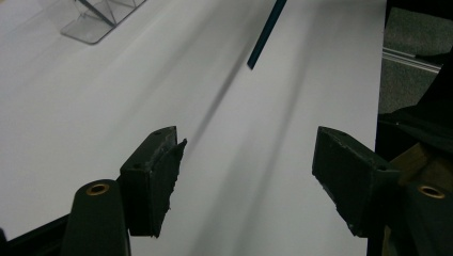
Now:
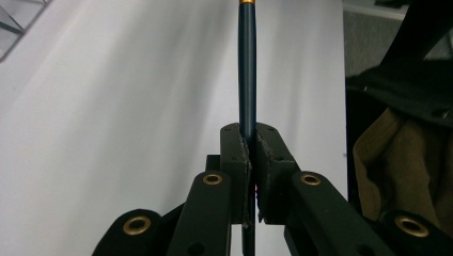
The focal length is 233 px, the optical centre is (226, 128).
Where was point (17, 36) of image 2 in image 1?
[110, 28]
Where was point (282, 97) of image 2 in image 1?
[319, 106]
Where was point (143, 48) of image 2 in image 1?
[206, 50]
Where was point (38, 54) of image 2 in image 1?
[123, 43]
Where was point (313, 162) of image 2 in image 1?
hidden
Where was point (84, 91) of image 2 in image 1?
[154, 75]
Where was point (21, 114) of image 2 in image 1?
[103, 84]
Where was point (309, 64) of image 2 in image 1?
[347, 84]
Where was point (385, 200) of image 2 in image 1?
hidden
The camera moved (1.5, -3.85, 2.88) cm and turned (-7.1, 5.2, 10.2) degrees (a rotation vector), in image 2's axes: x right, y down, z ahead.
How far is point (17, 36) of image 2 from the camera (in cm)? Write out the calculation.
Match in image 1: (110, 28)
Lens distortion: small
Without the rotation = (110, 28) rotated by (7.1, -5.2, -10.2) degrees = (53, 12)
Shift in x = 53 − 17 = 36 px
Pixels from centre = 53 − 226 = -173 px
Depth = (focal length × move right − pixels from centre × move ahead) / shift = (233 × 1.5 − (-173) × 2.88) / 36 = (349.5 − (-498.24)) / 36 = 847.74 / 36 = 23.5 cm
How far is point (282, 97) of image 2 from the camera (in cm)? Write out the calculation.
Match in image 1: (319, 106)
Lens distortion: small
Without the rotation = (319, 106) rotated by (7.1, -5.2, -10.2) degrees = (289, 63)
Shift in y = 63 − 97 = -34 px
Pixels from centre = 63 − 128 = -65 px
Depth = (focal length × move down − pixels from centre × move ahead) / shift = (233 × (-3.85) − (-65) × 2.88) / (-34) = (-897.05 − (-187.2)) / (-34) = -709.85 / (-34) = 20.9 cm
